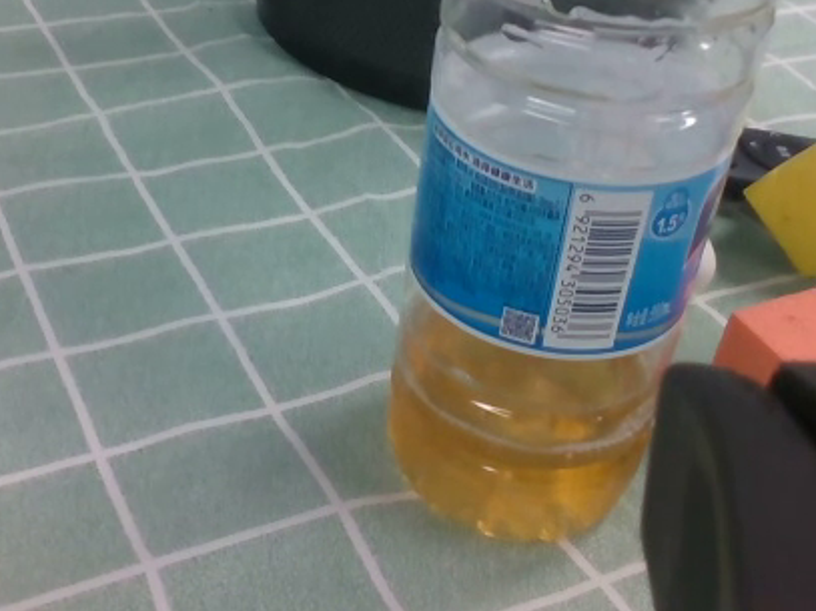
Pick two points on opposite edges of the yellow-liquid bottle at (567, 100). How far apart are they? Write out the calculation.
Physical size ≈ 6.0 cm
Endpoints: (432, 70), (737, 138)
Apparent size = √((737 − 432)² + (138 − 70)²) = 312 px
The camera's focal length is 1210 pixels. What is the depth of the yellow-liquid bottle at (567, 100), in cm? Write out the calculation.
Depth = focal length × physical size ÷ apparent size = 1210 × 6.0 ÷ 312 = 23.3 cm
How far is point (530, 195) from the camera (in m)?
0.23
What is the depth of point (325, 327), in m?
0.35
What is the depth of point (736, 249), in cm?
40.2
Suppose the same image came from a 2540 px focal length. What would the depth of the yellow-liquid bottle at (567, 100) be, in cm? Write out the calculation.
Depth = focal length × physical size ÷ apparent size = 2540 × 6.0 ÷ 312 = 48.8 cm
